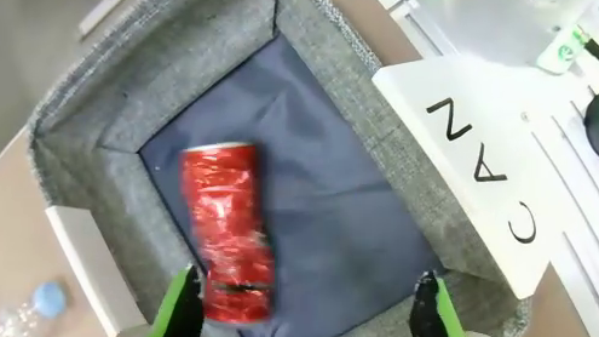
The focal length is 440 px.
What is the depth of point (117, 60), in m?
0.28
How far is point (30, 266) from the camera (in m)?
0.41
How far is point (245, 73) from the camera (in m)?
0.34
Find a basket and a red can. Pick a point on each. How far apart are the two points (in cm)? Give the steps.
Basket: at (94, 110), depth ≈ 31.8 cm
Red can: at (228, 233), depth ≈ 30.2 cm
Offset across the image ≈ 14.0 cm
Depth offset = 31.8 − 30.2 = 1.6 cm
Distance = √(offset across the image² + depth offset²) = √(14.0² + 1.6²) = 14.1 cm
